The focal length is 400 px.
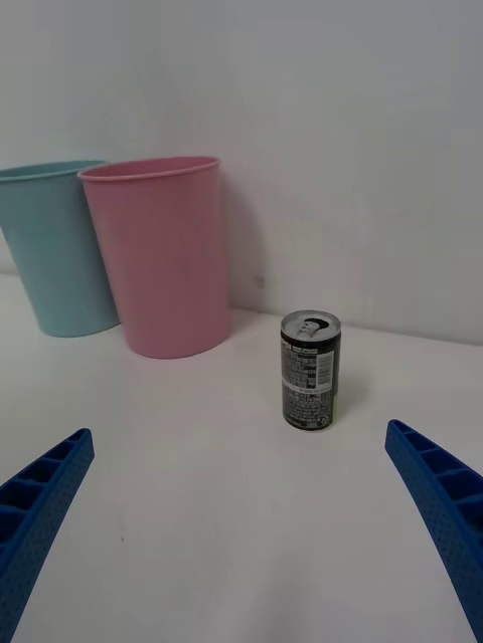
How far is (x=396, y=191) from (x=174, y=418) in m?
0.35

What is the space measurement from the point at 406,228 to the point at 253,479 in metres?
0.33

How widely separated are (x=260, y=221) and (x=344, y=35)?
0.22 m

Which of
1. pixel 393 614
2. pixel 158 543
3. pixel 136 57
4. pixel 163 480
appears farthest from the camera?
pixel 136 57

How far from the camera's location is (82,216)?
50.3 cm

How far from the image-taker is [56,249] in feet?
1.65

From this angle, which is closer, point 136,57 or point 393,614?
point 393,614

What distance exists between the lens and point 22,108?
61.6 cm

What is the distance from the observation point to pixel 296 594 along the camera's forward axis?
0.25m

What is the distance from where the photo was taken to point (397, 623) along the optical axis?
0.23 meters

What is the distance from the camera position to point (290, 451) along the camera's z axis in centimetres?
35.3

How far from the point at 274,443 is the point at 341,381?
11.9 cm

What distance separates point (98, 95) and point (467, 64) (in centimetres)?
45.6

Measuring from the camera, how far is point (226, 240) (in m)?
0.56

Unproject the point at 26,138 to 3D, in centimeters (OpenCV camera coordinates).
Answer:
(-34.5, -30.6, 64.1)

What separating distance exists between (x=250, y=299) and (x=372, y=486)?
33.9cm

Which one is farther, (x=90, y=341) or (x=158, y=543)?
(x=90, y=341)

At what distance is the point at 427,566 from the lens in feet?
0.85

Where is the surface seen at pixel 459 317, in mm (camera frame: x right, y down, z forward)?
(272, -8, 482)

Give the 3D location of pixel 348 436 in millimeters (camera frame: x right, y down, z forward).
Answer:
(103, 103, 364)

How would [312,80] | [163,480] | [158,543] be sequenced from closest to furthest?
1. [158,543]
2. [163,480]
3. [312,80]

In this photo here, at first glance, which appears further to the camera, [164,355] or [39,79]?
[39,79]

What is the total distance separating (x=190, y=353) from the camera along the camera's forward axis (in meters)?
0.50
